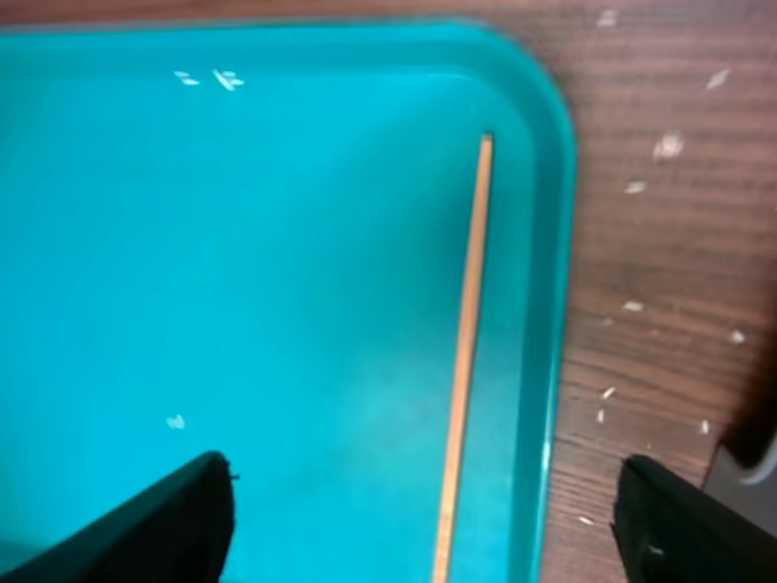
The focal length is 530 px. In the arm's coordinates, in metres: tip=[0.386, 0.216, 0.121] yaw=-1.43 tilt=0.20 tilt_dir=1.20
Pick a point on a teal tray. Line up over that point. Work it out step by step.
Teal tray: pixel (191, 193)
Spot straight below the gripper: (478, 278)
Offset right in the image ≈ -0.125 m
Offset up in the image ≈ 0.029 m
Image right, in the arm's axes = (cos(yaw), sin(yaw)) = (cos(-1.43), sin(-1.43)) = (0.140, -0.990)
Image up, in the arm's axes = (-sin(yaw), cos(yaw)) = (0.990, 0.140)
Move = offset right · image right + offset up · image up = -0.125 · (0.140, -0.990) + 0.029 · (0.990, 0.140) = (0.011, 0.128) m
Goal = tip + move = (0.386, 0.216) + (0.011, 0.128) = (0.397, 0.344) m
Distance to move = √(0.011² + 0.128²) = 0.128 m
Lined up already (within 0.02 m)? 0.128 ≥ 0.02, so no
